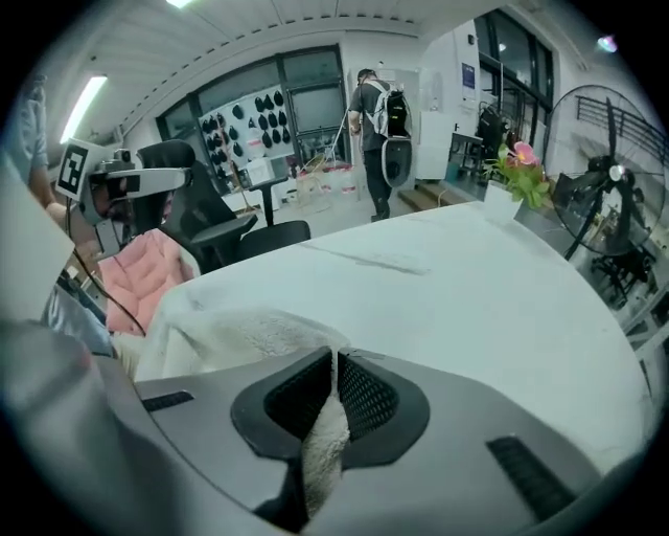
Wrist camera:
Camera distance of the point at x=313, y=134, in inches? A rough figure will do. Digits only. 84
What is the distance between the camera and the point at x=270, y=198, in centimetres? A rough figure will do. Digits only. 87
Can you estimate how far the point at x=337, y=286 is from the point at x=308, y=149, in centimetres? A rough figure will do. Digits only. 301
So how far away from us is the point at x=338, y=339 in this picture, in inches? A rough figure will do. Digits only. 5
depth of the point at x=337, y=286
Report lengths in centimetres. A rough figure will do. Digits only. 16
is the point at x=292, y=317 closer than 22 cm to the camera yes
